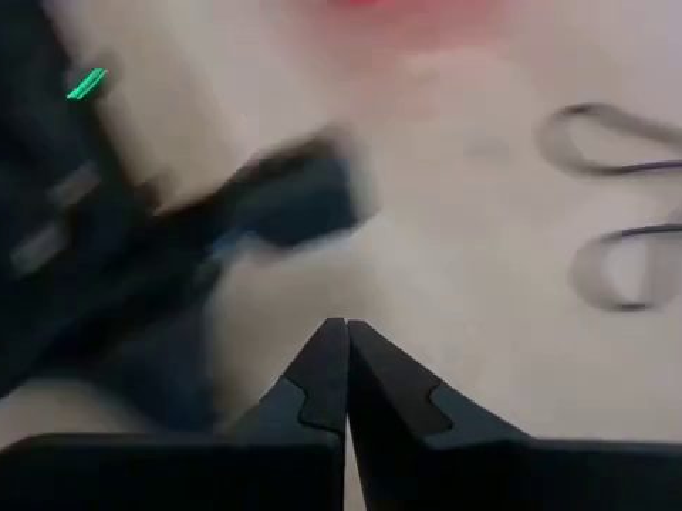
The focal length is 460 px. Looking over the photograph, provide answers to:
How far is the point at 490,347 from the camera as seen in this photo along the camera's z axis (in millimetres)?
188

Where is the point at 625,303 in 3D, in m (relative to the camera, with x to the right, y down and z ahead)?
(0.114, 0.019, 0.192)

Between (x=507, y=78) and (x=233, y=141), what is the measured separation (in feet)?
0.465

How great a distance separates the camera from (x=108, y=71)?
25.8 centimetres

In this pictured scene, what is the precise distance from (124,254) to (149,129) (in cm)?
14.1

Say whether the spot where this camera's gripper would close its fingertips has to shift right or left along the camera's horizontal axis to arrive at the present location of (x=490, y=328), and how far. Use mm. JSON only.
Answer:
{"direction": "right", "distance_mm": 58}

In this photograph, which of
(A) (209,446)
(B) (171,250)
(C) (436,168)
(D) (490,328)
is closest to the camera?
(A) (209,446)

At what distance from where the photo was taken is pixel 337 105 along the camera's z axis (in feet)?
0.778

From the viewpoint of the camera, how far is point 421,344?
19.0 centimetres

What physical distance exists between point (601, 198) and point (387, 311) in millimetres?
108

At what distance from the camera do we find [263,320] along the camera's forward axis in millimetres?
198

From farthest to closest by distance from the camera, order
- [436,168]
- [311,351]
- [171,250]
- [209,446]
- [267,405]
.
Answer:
[436,168], [171,250], [311,351], [267,405], [209,446]

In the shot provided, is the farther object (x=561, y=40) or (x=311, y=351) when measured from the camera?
(x=561, y=40)

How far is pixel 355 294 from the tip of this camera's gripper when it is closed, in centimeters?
9.0

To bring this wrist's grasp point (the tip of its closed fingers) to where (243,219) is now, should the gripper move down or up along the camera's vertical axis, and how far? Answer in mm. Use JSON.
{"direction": "up", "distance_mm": 29}

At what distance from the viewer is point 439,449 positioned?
5.4cm

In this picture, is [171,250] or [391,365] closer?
[391,365]

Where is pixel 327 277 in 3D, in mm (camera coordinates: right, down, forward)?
(-6, 10, 203)

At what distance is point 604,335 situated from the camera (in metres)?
0.187

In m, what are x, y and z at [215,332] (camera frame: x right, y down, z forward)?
(-0.055, 0.034, 0.197)

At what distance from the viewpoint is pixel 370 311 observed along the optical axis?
0.196 metres

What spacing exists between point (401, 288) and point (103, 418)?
13.8cm

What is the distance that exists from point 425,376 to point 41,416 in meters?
0.187

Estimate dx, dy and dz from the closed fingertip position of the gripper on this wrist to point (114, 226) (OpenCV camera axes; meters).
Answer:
(-0.065, -0.027, 0.012)

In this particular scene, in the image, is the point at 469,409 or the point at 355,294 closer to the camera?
the point at 469,409

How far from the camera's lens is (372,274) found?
7.98 inches

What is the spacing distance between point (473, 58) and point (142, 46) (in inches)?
7.39
